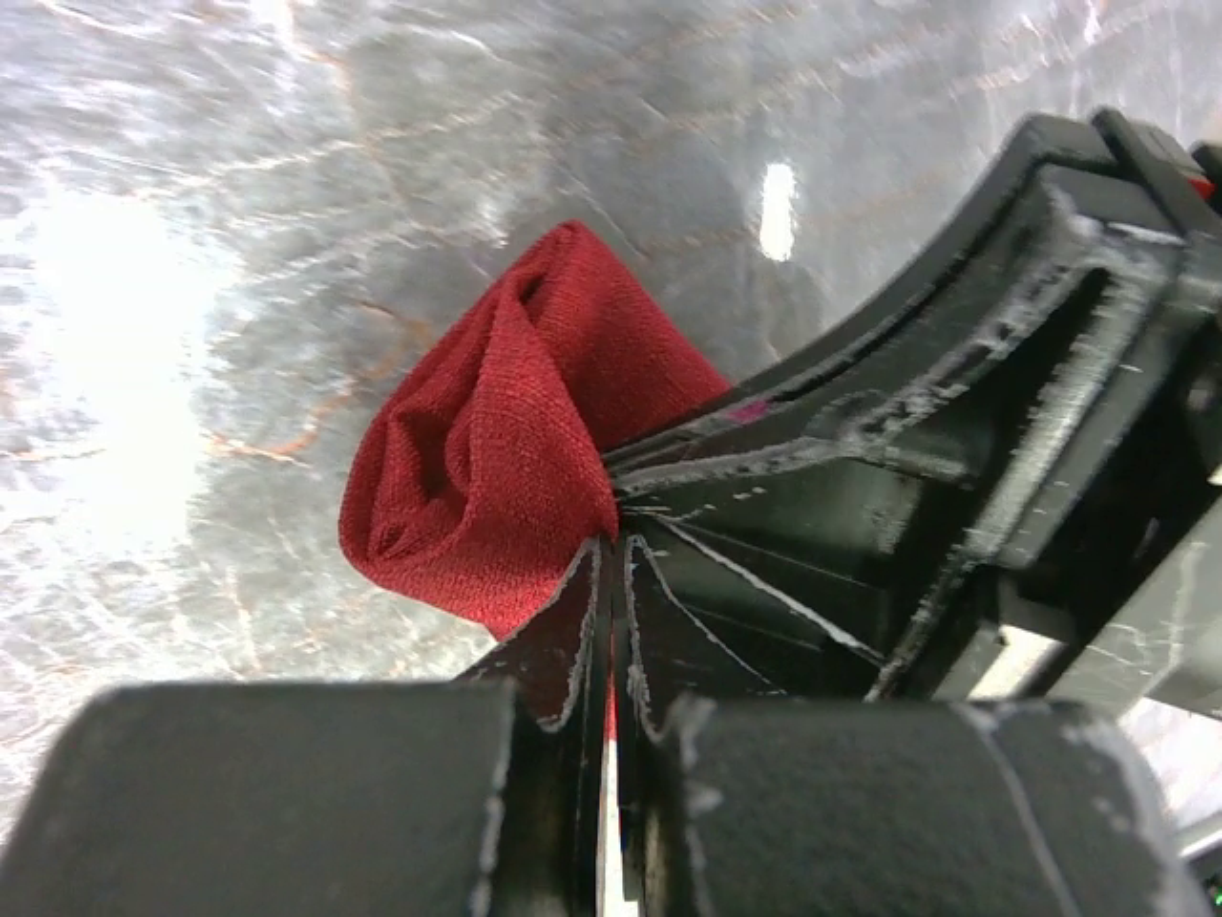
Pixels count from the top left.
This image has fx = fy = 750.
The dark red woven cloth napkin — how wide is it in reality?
5.1 centimeters
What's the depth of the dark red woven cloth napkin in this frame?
13.5 centimeters
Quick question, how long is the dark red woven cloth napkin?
7.7 centimeters
